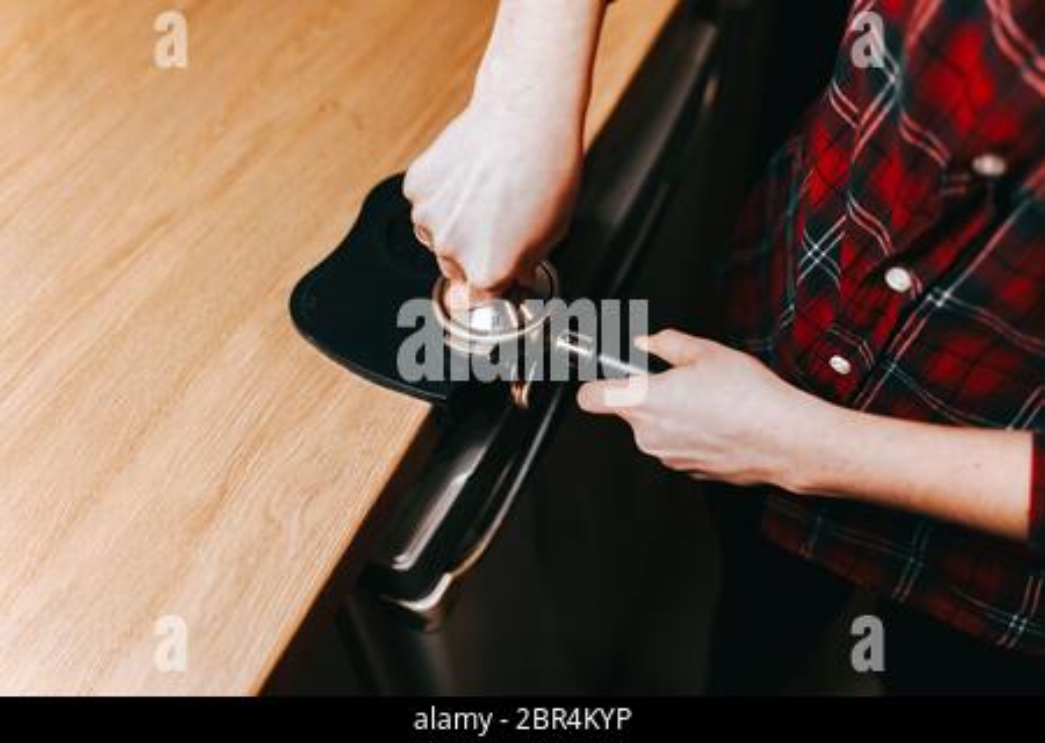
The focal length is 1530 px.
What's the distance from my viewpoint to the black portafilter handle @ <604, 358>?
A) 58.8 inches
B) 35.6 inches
B

